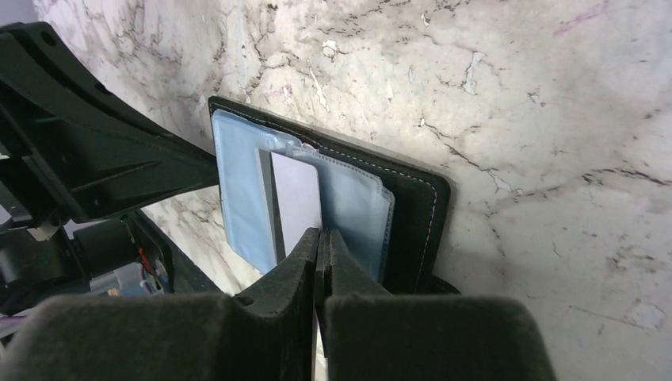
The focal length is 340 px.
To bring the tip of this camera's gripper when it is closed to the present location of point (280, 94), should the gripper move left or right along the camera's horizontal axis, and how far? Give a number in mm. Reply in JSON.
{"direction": "left", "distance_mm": 21}

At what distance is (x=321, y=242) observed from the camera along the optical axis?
12.5 centimetres

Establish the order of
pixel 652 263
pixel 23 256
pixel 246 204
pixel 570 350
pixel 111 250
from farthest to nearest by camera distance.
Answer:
pixel 111 250
pixel 23 256
pixel 246 204
pixel 570 350
pixel 652 263

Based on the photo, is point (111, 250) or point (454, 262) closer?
point (454, 262)

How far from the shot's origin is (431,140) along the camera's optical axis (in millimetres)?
117

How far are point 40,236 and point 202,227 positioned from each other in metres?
0.12

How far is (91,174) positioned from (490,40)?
0.21m

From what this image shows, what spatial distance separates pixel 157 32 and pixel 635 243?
279 mm

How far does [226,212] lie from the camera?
0.22 meters

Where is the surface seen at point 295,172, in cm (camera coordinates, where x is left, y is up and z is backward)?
(2.0, 0.9, -15.6)

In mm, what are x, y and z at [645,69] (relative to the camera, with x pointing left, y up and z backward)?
(-68, 27, -75)

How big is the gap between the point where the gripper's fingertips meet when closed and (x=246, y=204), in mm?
68

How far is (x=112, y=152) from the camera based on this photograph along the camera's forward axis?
19.1 cm

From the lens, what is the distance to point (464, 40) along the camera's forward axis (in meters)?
0.10

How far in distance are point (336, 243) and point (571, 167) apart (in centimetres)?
7.4

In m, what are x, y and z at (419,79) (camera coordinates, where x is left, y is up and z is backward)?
(-0.027, 0.037, -0.113)

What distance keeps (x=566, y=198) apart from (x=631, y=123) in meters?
0.02

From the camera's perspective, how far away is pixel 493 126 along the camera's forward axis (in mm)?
101

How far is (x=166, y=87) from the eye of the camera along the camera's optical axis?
0.25m

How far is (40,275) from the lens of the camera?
13.57 inches

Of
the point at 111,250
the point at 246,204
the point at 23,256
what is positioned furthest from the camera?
the point at 111,250

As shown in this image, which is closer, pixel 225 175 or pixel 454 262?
pixel 454 262

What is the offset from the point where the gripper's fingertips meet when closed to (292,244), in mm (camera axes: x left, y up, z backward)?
(17, -8, -27)

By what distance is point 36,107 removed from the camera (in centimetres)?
16.9

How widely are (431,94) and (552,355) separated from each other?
0.307ft

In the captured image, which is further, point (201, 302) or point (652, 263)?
point (652, 263)

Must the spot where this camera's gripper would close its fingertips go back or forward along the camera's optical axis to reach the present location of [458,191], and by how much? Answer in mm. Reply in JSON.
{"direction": "back", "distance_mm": 34}
